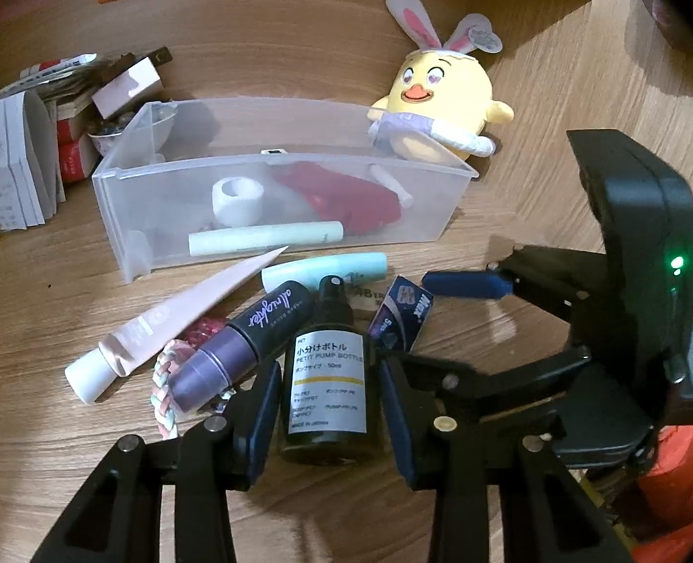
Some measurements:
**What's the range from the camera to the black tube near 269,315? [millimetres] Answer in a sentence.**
From the viewpoint of this photo, the black tube near 269,315 is 137 millimetres away.

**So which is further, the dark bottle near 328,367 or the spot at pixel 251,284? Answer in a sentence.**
When the dark bottle near 328,367 and the spot at pixel 251,284 are compared by camera distance, the farther is the spot at pixel 251,284.

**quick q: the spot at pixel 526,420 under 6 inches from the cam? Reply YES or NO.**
YES

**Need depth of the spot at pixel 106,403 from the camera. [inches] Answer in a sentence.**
Measured from the camera, the spot at pixel 106,403 is 4.1 inches away.

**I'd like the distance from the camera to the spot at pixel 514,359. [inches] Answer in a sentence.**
From the lens, the spot at pixel 514,359 is about 7.3 inches away.

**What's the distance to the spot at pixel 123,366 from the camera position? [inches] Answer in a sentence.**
Seen from the camera, the spot at pixel 123,366 lies at a depth of 4.3 inches.

